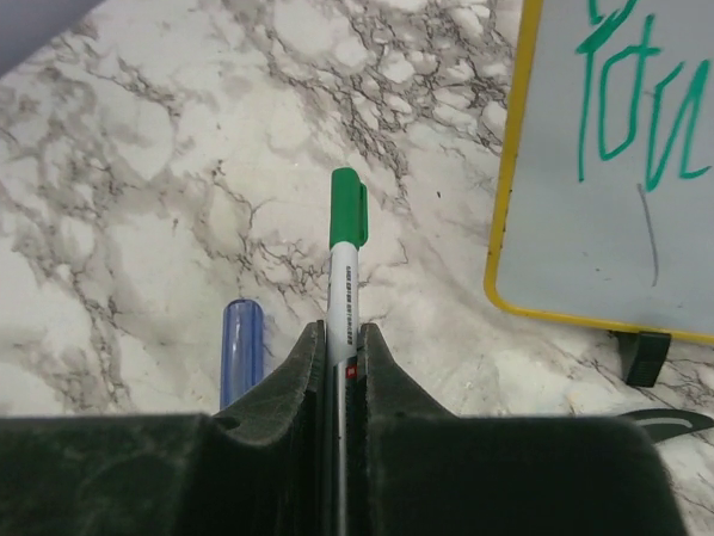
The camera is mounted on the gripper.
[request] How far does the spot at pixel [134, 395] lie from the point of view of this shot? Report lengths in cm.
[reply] About 27.6 centimeters
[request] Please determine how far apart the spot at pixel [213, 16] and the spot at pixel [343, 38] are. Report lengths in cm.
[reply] About 12.7 centimeters
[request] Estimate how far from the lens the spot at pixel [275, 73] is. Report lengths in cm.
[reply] About 36.3 centimeters
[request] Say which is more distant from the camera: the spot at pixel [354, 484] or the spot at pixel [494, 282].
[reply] The spot at pixel [494, 282]
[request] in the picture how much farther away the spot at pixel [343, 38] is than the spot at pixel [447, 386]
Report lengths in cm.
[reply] About 12.0 centimeters
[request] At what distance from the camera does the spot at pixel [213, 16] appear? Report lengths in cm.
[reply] About 40.6 centimeters
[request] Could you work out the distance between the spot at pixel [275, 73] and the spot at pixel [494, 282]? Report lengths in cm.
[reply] About 24.7 centimeters
